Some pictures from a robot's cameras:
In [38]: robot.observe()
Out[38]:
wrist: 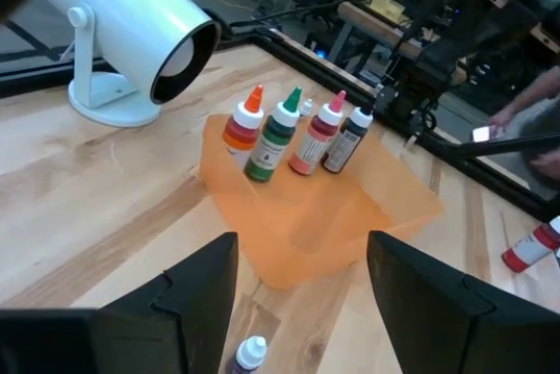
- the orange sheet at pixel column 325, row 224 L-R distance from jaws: 0.05m to the right
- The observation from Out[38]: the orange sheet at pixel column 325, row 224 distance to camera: 0.41m
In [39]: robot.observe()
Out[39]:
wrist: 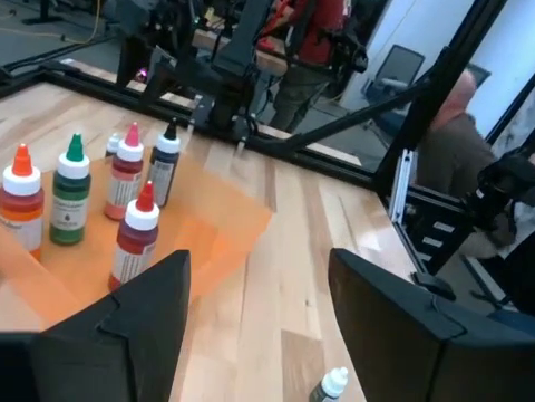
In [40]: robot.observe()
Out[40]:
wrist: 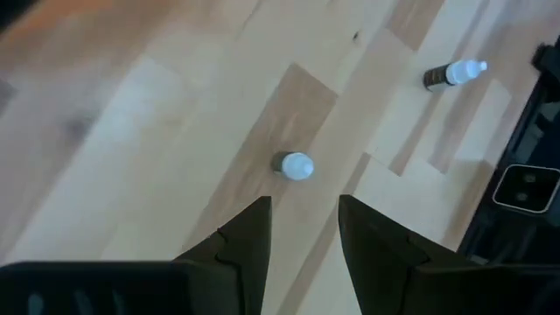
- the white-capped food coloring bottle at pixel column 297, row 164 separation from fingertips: 0.07m
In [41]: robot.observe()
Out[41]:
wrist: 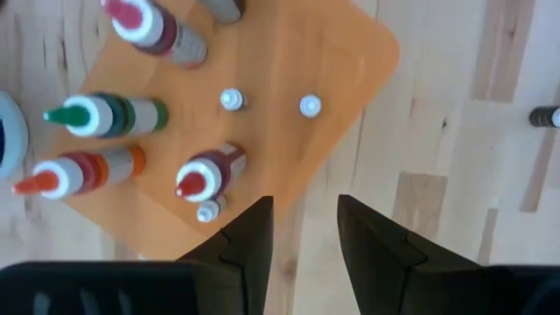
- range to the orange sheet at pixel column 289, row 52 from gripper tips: 0.20m
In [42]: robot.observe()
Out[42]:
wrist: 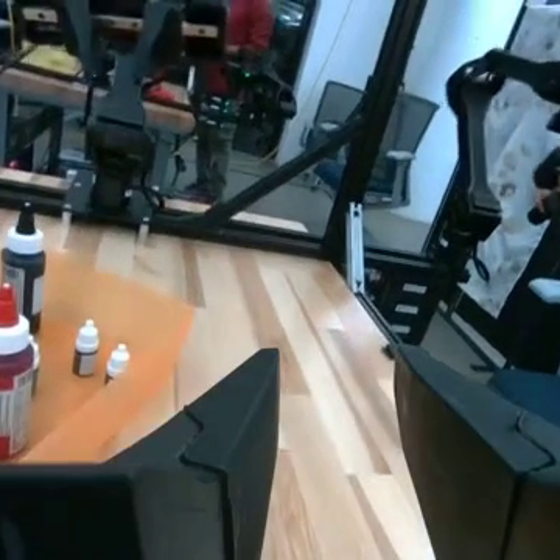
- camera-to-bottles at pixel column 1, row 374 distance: 0.30m
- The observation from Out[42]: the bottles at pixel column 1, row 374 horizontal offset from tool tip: 0.19m to the left
